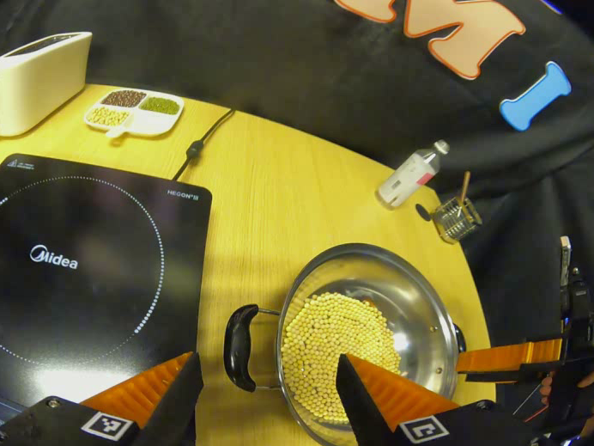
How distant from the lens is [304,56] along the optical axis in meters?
0.413

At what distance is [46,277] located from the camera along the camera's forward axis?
14.6 cm

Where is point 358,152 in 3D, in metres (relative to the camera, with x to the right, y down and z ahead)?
(0.147, -0.191, 0.624)

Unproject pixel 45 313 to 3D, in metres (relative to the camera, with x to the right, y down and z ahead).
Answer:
(-0.187, 0.072, 0.129)

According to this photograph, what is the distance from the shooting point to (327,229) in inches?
16.12

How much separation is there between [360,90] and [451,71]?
20.4 cm

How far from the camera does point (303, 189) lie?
0.447m

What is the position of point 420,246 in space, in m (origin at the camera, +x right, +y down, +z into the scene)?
(0.246, 0.048, 0.506)

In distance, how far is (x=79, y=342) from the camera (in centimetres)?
13.2

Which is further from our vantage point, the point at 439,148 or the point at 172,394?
the point at 439,148

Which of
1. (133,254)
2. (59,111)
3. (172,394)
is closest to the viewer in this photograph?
(172,394)

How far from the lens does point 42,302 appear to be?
0.435 ft

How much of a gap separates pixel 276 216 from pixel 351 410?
0.997 feet

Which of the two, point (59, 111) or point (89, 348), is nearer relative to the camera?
point (89, 348)

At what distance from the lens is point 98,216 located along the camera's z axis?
0.668ft

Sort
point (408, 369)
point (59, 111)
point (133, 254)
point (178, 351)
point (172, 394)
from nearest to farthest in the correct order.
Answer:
point (172, 394)
point (178, 351)
point (133, 254)
point (408, 369)
point (59, 111)

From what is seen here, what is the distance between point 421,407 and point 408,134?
0.609m

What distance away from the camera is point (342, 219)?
1.450 feet

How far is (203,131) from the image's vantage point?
1.422ft

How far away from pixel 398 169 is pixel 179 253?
0.425 metres

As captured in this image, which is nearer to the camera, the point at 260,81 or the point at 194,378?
the point at 194,378

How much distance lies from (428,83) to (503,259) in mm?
713

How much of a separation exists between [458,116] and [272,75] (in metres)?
0.410
